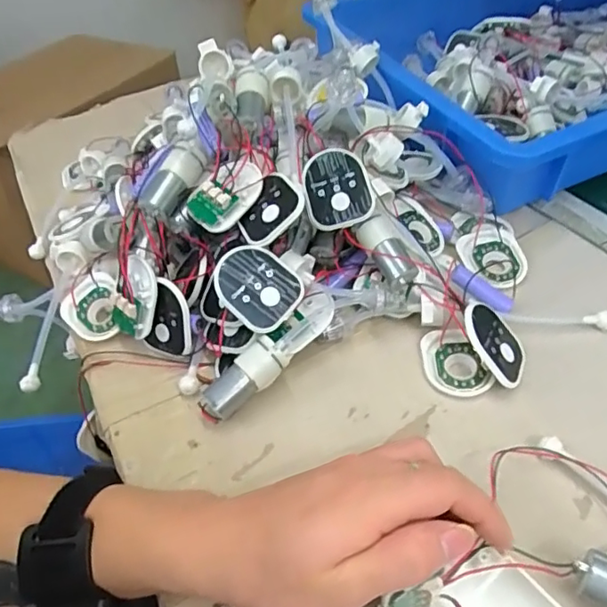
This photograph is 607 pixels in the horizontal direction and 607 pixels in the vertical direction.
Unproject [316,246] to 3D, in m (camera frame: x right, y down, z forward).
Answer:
(0.010, -0.044, 0.441)

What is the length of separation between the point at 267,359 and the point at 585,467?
0.20m

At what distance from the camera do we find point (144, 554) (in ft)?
0.84

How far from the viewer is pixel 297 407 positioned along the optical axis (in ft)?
1.24

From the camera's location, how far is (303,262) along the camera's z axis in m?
0.41

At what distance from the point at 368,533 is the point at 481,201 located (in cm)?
34.1

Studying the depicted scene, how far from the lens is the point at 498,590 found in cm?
27.7

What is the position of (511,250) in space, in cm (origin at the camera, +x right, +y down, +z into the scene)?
(17.1, -4.4, 46.3)

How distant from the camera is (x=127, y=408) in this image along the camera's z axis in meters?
0.39

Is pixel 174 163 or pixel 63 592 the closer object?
pixel 63 592

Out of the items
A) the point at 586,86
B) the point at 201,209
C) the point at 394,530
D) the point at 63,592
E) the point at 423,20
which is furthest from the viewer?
the point at 423,20

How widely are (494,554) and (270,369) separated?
16.9 cm

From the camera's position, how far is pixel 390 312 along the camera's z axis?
418 mm

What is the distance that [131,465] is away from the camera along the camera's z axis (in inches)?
14.07

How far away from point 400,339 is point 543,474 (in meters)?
0.13

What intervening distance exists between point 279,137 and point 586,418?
31.3 centimetres

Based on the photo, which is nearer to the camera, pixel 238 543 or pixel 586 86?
pixel 238 543

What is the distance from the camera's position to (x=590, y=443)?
34.5cm

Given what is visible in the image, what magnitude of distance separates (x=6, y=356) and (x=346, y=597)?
1766 mm

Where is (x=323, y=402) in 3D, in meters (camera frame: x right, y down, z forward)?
(0.014, 0.067, 0.378)

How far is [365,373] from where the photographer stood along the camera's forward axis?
0.40m

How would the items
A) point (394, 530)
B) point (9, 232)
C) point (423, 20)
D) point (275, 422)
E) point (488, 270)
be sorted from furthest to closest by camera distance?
point (9, 232), point (423, 20), point (488, 270), point (275, 422), point (394, 530)

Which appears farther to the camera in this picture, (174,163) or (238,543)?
(174,163)
